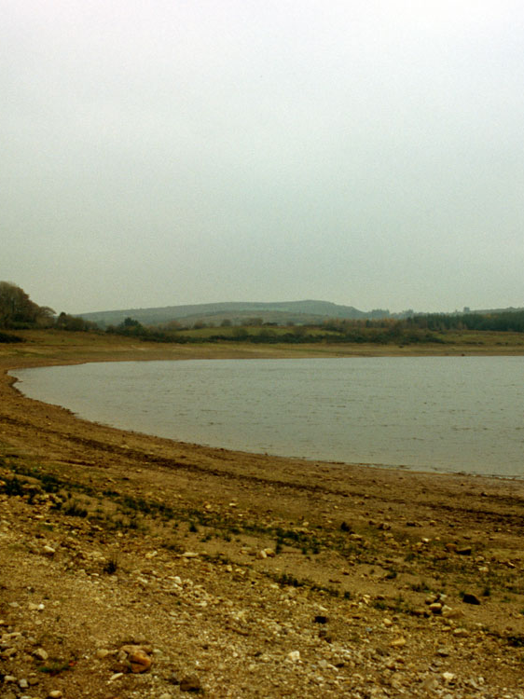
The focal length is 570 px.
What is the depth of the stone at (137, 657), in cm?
453.5
